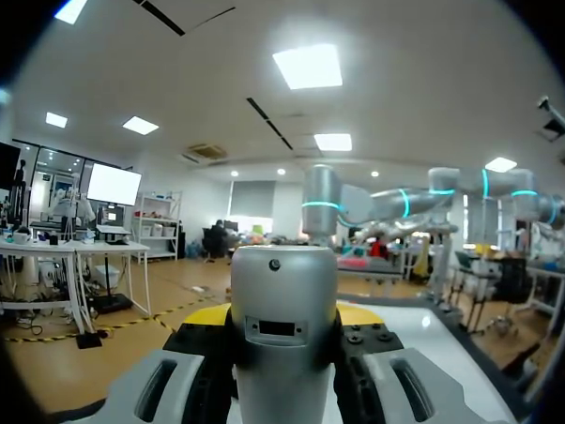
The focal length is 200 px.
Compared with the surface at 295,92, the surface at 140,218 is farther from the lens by 1.34 m.
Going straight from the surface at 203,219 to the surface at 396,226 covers 5.00 m.
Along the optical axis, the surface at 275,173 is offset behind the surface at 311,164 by 0.70 m.
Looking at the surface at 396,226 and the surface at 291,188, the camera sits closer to the surface at 396,226.
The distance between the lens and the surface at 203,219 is 5.34 m.
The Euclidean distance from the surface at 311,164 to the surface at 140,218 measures 3.92 m.
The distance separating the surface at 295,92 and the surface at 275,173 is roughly 2.95 m.
